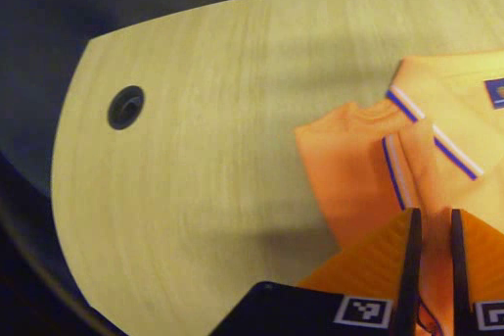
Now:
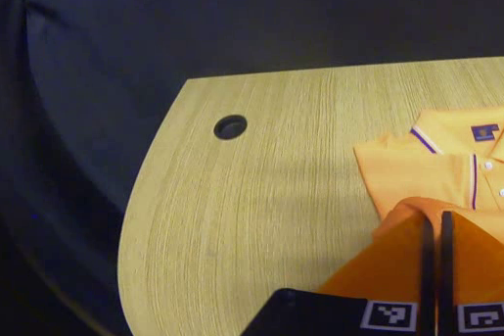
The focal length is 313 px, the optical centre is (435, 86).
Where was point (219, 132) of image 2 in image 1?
[110, 118]
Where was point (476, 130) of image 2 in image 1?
[492, 88]
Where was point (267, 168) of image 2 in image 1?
[174, 174]
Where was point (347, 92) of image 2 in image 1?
[285, 28]
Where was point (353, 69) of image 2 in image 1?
out of view
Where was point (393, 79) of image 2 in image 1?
[356, 3]
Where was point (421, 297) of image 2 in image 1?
on the gripper
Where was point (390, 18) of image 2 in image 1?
out of view
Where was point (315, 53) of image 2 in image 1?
out of view
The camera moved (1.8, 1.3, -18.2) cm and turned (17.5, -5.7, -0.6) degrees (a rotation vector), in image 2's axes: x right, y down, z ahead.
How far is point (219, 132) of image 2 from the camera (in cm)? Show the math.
Same point in image 1: (110, 118)
Lens distortion: too large to triangulate
Estimated depth ≈ 38.4 cm
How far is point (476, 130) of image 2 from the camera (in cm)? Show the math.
Same point in image 1: (492, 88)
Lens distortion: too large to triangulate
Estimated depth ≈ 43.1 cm
